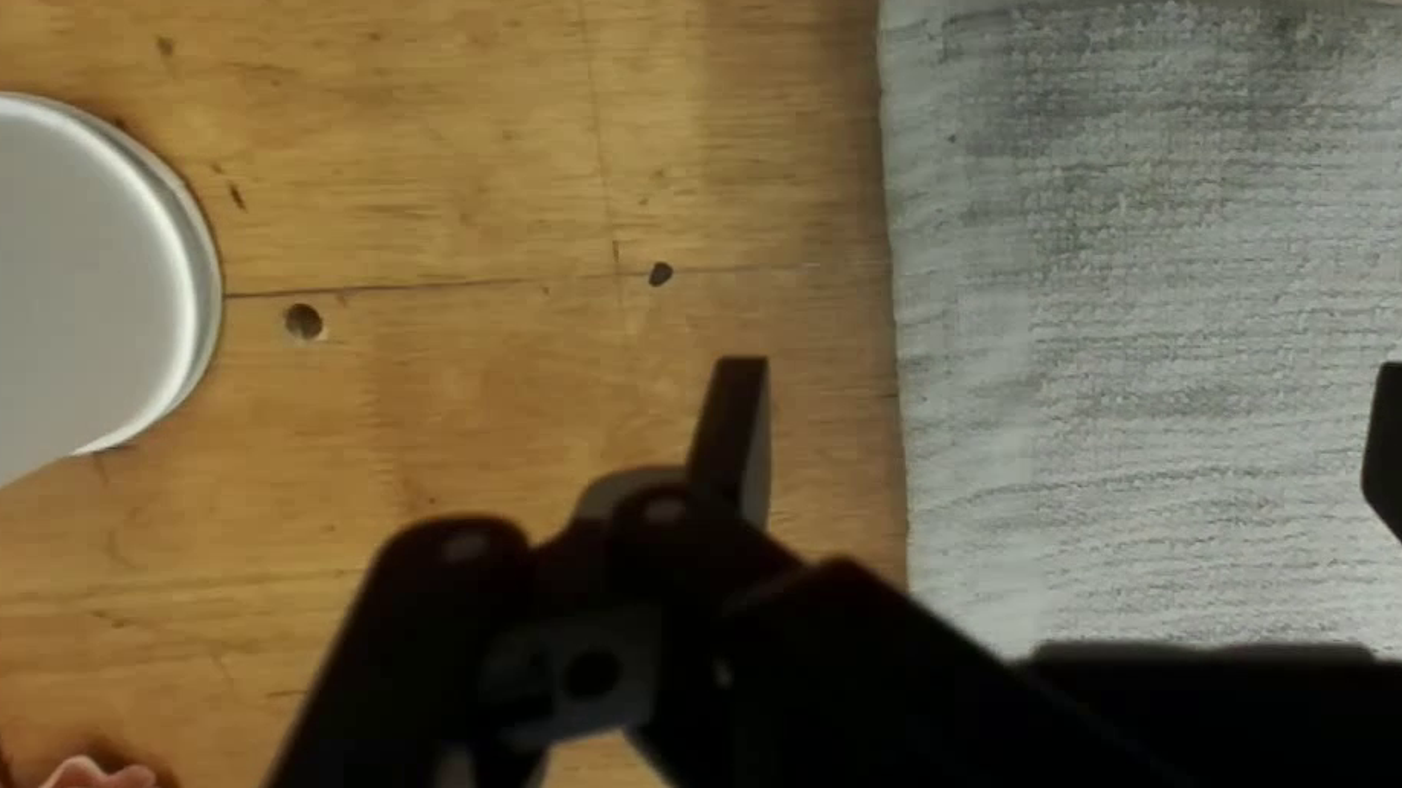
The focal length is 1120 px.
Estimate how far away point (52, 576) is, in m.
0.300
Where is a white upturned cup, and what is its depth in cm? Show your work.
Position in the image: (31, 284)
Edge pixels: (51, 100), (51, 463)
Size in pixels = 463 − 100 = 363 px
Real size ≈ 8.1 cm
Depth = focal length × real size ÷ size in pixels = 1120 × 8.1 ÷ 363 = 25.0 cm
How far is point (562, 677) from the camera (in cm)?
11.2
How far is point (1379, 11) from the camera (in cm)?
24.2
